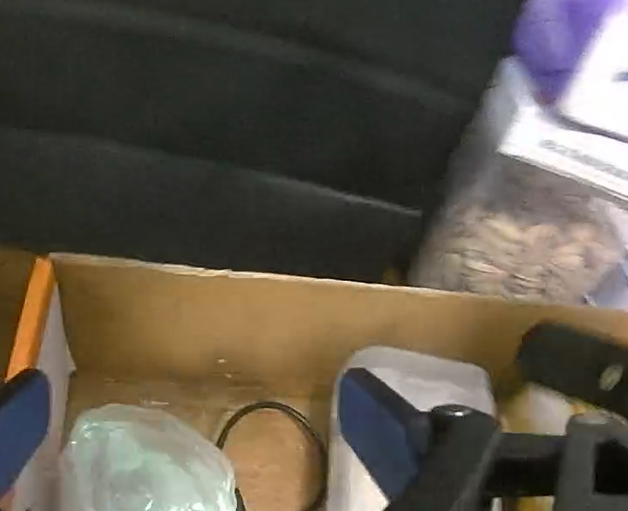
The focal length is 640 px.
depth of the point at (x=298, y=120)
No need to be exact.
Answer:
I'd say 0.25 m.
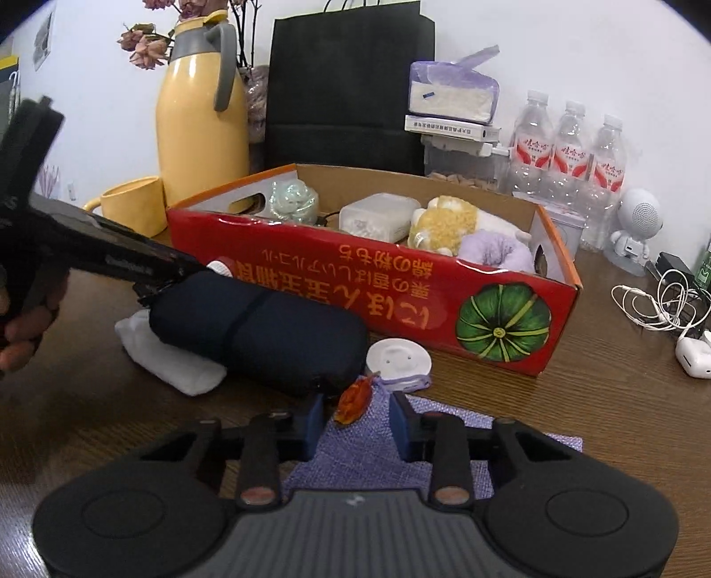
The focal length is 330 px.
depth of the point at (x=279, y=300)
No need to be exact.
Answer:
I'd say 0.20 m.
